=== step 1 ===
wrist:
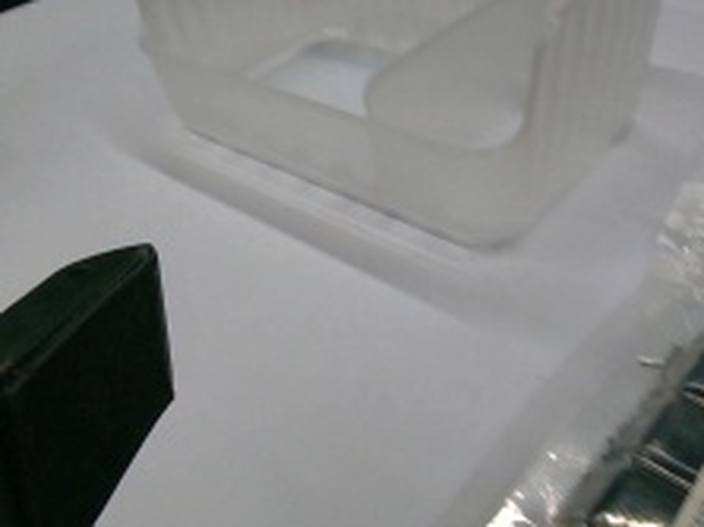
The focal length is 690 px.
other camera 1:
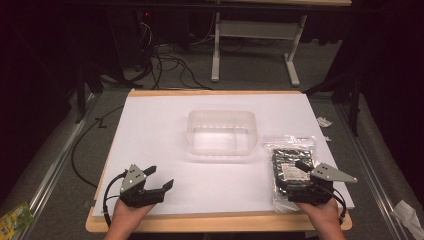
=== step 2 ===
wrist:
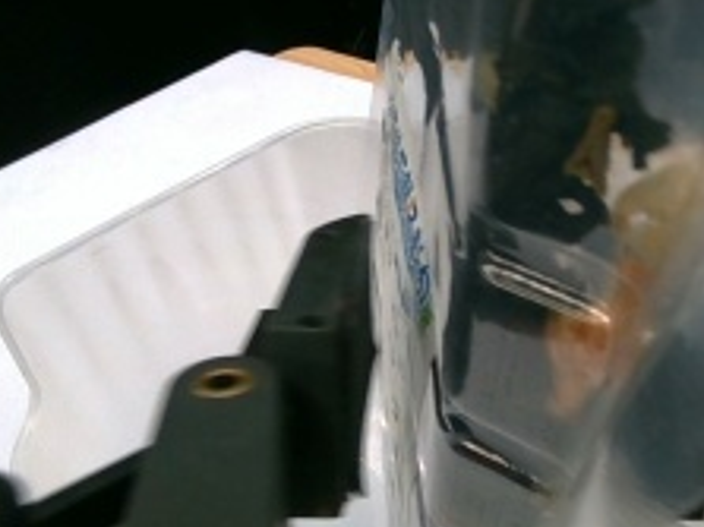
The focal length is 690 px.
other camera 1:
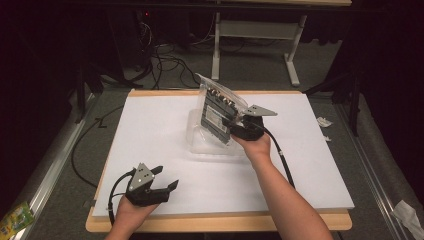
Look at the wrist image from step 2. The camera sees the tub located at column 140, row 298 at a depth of 216mm.
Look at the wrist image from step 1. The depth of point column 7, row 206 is 349mm.
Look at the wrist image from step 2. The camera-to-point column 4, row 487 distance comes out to 65mm.
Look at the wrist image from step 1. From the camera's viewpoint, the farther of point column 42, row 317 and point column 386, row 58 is point column 386, row 58.
